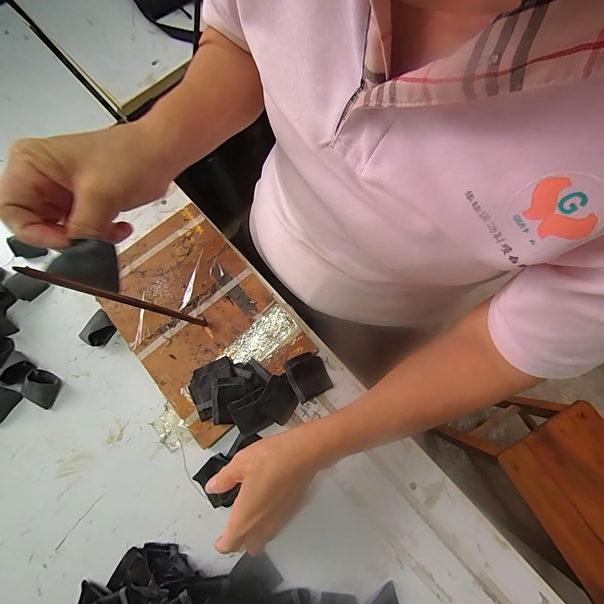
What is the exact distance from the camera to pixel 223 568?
1.031ft

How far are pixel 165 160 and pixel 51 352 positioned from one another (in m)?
0.323

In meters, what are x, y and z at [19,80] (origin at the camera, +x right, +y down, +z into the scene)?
(-0.475, -0.373, 0.479)

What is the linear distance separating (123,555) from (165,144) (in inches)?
16.65

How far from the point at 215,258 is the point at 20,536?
0.393m

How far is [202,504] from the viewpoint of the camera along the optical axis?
327 mm

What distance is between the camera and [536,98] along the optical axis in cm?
13.1

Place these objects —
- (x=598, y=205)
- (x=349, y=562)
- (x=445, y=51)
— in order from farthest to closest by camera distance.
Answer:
(x=349, y=562)
(x=445, y=51)
(x=598, y=205)

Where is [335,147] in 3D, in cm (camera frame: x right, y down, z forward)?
(2.5, -11.5, 21.1)

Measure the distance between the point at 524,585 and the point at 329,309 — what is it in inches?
14.35

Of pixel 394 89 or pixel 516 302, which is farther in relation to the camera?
pixel 516 302

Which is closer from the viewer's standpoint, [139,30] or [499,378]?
[499,378]

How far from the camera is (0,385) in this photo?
36.2cm

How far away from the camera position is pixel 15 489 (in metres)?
0.338

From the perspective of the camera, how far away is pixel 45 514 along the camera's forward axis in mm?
332

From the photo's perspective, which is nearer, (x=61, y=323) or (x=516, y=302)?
(x=516, y=302)

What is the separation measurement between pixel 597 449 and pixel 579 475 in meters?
0.073

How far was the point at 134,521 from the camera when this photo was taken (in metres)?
0.327

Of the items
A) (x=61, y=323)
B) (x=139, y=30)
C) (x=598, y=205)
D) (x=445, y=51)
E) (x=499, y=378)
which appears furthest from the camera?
(x=139, y=30)

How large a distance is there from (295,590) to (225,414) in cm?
19.6

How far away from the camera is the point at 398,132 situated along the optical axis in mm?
177

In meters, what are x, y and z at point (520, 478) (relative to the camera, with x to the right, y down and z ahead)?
(0.451, 0.364, 0.588)

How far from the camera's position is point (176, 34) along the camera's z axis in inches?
19.55
